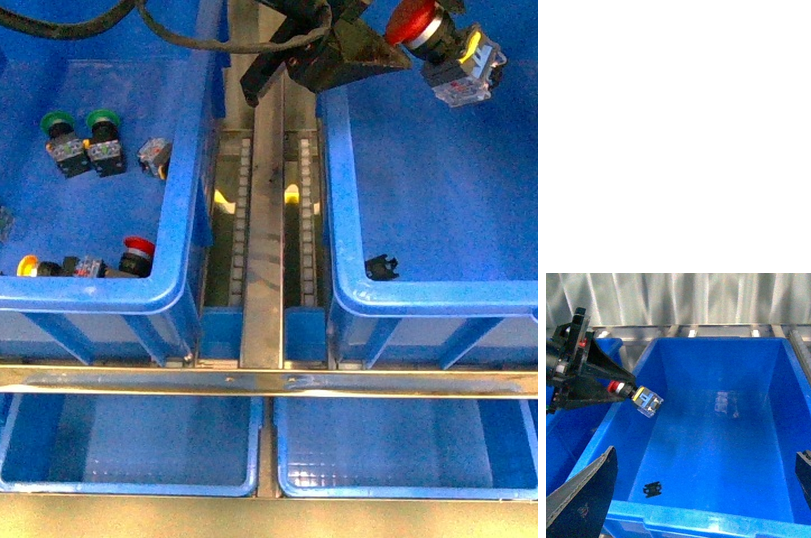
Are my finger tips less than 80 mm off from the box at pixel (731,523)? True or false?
False

